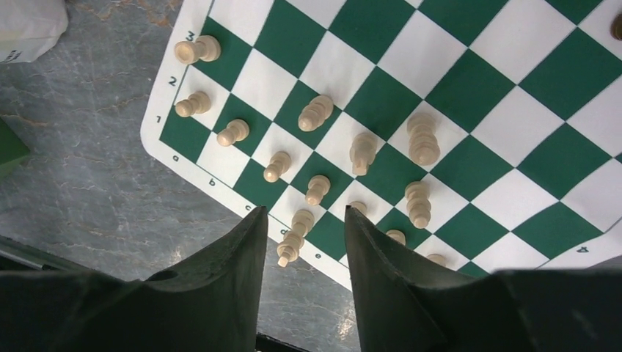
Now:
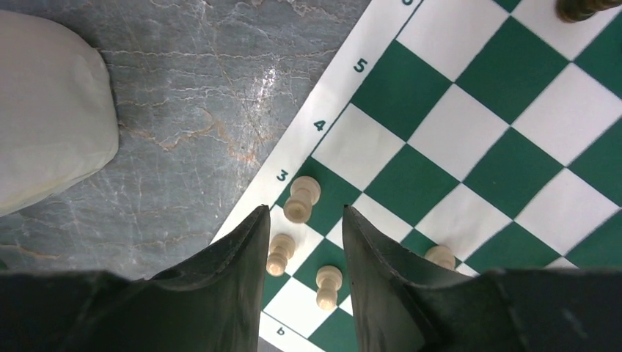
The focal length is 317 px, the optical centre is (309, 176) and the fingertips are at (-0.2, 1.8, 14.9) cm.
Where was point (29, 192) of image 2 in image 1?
out of view
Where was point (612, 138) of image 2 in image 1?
out of view
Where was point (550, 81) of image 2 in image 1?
out of view
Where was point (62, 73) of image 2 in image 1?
out of view
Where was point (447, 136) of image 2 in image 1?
out of view
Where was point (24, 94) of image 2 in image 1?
out of view
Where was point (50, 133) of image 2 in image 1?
out of view
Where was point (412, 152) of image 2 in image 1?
[284, 4]
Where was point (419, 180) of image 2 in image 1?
[293, 30]
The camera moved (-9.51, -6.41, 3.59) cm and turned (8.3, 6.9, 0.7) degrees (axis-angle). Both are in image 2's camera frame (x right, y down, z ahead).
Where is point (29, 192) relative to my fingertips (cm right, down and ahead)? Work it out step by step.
Same point in image 1: out of view, so can't triangulate
Estimated depth ~ 14.5 cm
Right of the camera ~ -13.0 cm
Down from the camera ~ 0.7 cm
From the fingertips = (right, down, depth) - fingertips = (-13.0, 0.7, 14.5) - (-0.2, 1.8, 14.9) = (-12.8, -1.1, -0.4) cm
Between the fingers? no
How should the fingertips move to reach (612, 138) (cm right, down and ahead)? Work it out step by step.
Same point in image 1: out of view, so can't triangulate
Estimated depth ~ 15.5 cm
Right of the camera ~ 15.0 cm
Down from the camera ~ -1.9 cm
From the fingertips = (right, down, depth) - fingertips = (15.0, -1.9, 15.5) - (-0.2, 1.8, 14.9) = (15.2, -3.7, 0.6) cm
Between the fingers? no
